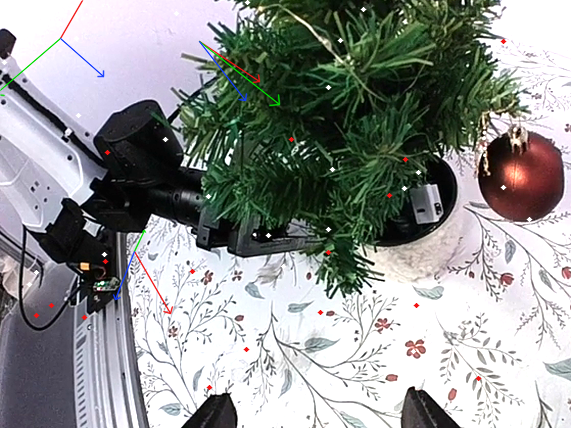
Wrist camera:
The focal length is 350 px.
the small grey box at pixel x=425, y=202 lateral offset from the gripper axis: 8 cm to the right
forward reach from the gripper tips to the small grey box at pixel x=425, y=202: 15 cm
